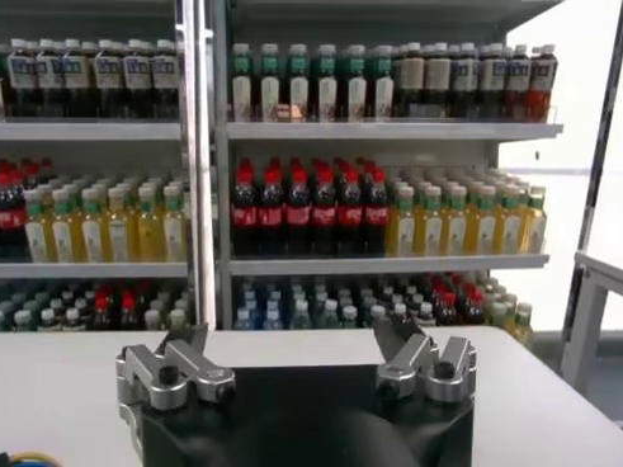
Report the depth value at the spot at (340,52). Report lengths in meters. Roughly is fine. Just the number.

1.10

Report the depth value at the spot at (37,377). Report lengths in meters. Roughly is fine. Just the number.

0.46

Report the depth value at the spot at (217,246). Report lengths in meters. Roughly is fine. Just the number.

1.05

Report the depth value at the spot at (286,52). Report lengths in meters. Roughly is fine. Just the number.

1.11

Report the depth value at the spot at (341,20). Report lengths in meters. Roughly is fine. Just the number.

1.28

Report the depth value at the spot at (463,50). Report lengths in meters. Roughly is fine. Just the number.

1.12

